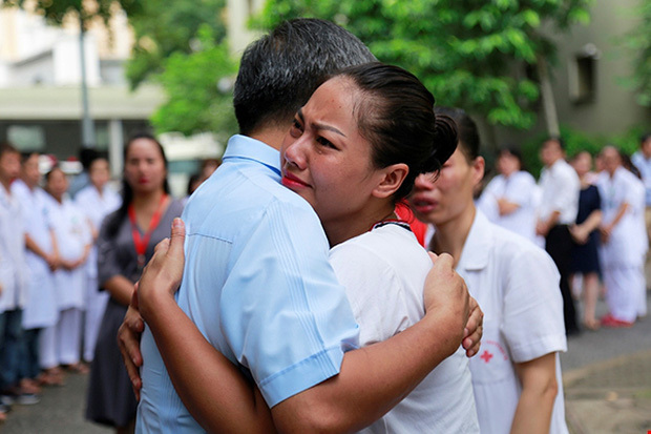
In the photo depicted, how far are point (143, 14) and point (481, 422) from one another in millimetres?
8920

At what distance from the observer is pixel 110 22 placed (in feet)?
33.4

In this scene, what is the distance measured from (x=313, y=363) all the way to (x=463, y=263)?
1.28 metres

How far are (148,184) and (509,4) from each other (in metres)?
13.8

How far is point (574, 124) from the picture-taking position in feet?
70.4

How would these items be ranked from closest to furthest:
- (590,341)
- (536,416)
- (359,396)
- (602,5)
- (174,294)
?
1. (359,396)
2. (174,294)
3. (536,416)
4. (590,341)
5. (602,5)

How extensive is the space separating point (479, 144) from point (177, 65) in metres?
30.1

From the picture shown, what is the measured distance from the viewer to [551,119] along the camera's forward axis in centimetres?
1998

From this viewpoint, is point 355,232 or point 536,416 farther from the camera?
point 536,416

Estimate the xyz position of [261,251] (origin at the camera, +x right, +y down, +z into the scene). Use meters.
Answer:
(-0.12, 0.06, 1.53)

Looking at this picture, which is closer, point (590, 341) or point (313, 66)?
point (313, 66)

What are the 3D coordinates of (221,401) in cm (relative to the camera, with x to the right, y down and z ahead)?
(-20, 35, 158)

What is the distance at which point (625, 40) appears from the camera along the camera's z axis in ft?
57.2

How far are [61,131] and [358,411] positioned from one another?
49.0 meters

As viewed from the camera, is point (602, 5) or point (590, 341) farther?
point (602, 5)

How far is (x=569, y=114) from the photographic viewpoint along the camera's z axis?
21672 millimetres

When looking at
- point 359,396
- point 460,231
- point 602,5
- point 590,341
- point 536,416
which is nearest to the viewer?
point 359,396

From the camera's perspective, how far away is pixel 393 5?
17344mm

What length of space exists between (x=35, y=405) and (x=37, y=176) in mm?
2602

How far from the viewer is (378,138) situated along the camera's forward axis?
170 centimetres

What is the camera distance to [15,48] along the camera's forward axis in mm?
66125

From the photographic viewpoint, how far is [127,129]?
4834cm

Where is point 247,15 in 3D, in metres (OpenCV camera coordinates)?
(-3.26, -8.40, 34.72)
